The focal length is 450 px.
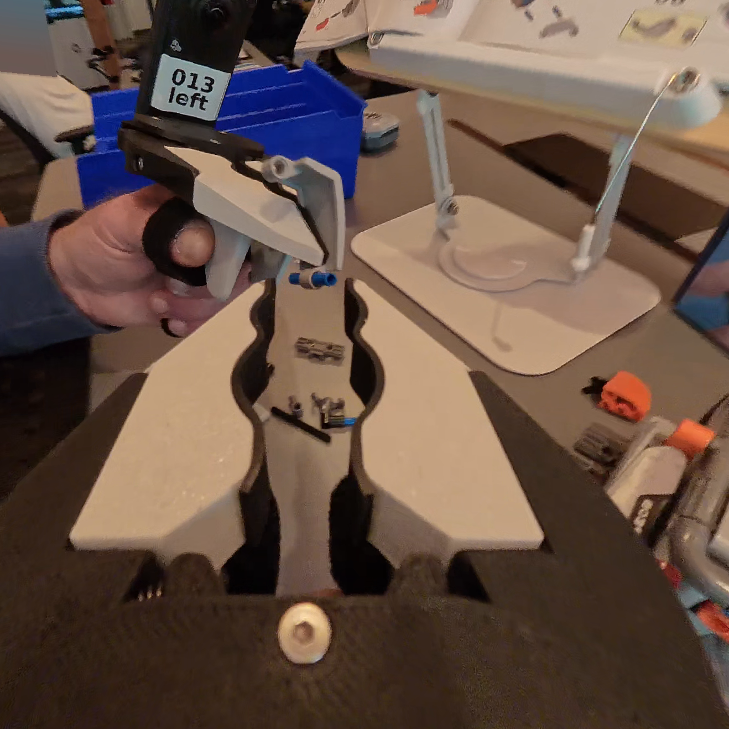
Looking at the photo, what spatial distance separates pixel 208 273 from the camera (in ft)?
0.664

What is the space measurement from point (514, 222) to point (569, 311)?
0.132 meters

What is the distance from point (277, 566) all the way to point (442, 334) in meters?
0.203

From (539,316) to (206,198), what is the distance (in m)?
0.279

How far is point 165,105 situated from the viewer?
0.744ft

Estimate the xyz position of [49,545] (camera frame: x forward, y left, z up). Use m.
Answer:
(0.059, 0.044, -0.025)

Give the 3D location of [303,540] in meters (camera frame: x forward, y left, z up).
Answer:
(0.247, 0.036, -0.092)

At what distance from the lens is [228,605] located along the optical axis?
0.174ft

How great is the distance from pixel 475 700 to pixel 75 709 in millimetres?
40

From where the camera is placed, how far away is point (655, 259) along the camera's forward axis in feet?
1.381

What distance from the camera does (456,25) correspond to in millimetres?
275

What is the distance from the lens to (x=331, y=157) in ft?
1.467

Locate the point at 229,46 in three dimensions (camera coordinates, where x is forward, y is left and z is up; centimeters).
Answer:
(21.7, 7.4, 17.2)

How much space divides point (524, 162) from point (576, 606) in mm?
601

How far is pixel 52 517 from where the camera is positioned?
6.2cm

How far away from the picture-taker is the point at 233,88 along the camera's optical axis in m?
0.528

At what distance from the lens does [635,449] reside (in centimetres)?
16.9
